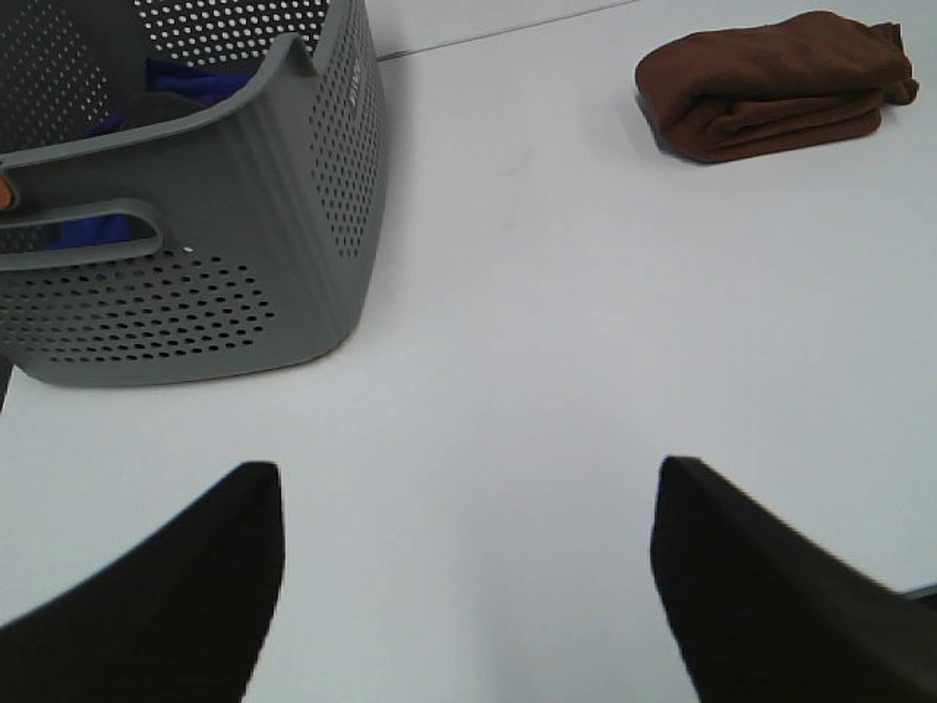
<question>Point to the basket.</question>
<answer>(220,249)</answer>
